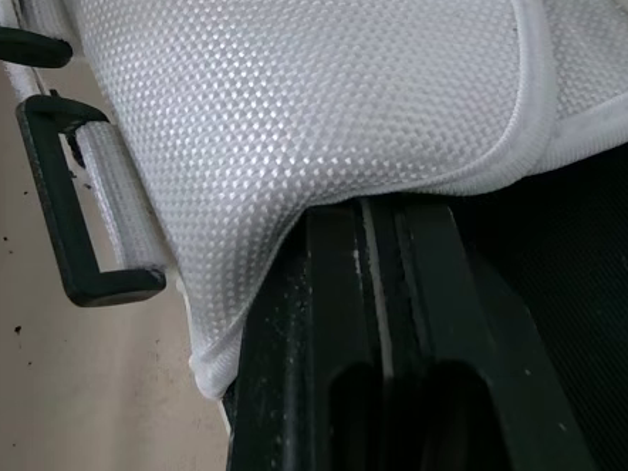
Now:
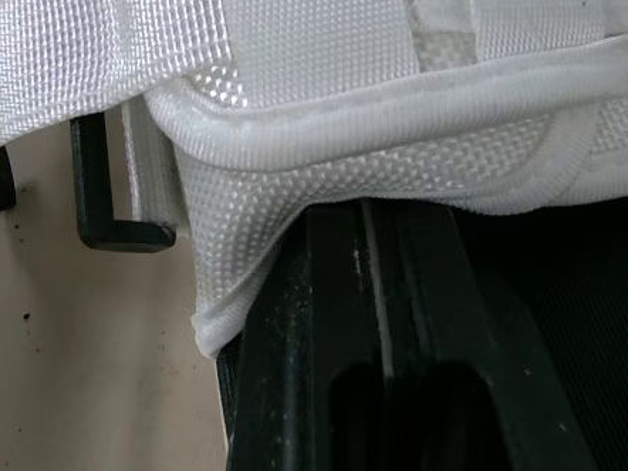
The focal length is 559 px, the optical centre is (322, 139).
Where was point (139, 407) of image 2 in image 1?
[135, 417]
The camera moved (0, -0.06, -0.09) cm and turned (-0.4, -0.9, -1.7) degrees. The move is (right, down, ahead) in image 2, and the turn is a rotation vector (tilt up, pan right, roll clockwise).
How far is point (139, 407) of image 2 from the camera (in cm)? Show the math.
Match in image 1: (135, 417)
Lens distortion: small
With the camera's turn undone = (135, 417) rotated by (0.4, 0.9, 1.7) degrees = (137, 405)
Disparity in x = 137 − 139 = -2 px, too small to triangulate
Estimated depth ≈ 11.2 cm
